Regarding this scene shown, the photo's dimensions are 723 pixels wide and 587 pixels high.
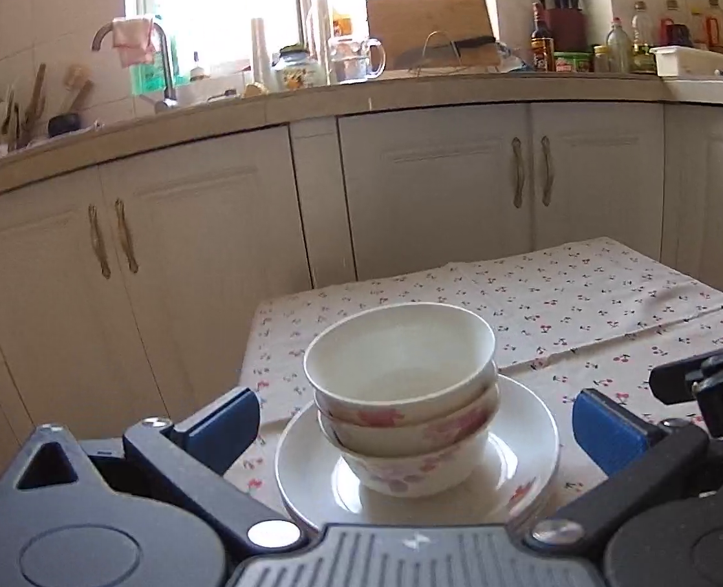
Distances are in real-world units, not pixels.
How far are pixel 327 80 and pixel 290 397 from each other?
89.3 centimetres

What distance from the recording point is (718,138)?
2.470 feet

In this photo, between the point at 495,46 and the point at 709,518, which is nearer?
the point at 709,518

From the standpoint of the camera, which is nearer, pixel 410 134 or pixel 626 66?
pixel 410 134

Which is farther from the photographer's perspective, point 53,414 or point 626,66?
point 626,66

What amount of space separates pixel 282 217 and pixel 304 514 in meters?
0.67

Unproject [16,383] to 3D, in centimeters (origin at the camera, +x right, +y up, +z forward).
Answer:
(-80.1, -21.0, 88.6)

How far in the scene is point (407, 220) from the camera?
90.6 cm

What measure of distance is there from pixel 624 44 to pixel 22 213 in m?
1.48

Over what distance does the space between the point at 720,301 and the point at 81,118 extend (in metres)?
1.49

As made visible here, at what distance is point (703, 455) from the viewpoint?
7.1 cm

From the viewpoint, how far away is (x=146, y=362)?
3.014ft

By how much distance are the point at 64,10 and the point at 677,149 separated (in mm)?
1672

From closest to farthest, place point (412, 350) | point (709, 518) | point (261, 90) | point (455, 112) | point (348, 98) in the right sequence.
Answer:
1. point (709, 518)
2. point (412, 350)
3. point (348, 98)
4. point (455, 112)
5. point (261, 90)

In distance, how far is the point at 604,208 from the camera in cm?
95.6

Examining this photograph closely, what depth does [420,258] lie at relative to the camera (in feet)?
3.08

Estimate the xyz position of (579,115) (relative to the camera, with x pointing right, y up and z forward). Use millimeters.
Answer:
(443, 369, 872)

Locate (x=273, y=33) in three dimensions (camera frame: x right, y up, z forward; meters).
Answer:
(-0.272, 0.740, 1.230)

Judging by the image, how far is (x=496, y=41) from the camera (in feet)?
3.83

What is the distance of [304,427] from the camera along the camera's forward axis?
33.4 cm

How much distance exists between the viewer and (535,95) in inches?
31.74

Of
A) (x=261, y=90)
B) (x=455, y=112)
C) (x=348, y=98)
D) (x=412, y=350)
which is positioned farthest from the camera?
(x=261, y=90)

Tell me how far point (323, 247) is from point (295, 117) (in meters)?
0.25
